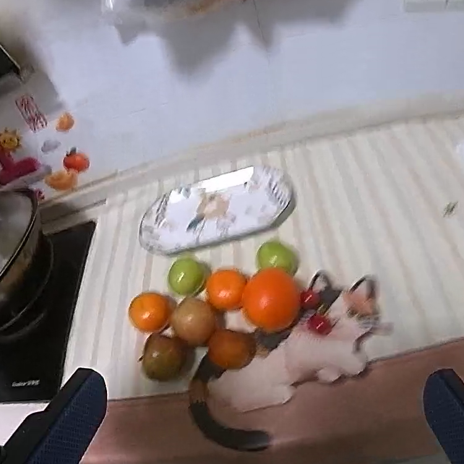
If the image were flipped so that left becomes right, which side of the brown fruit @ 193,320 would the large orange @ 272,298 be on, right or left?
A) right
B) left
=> B
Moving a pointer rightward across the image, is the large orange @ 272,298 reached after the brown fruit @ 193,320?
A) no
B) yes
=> B
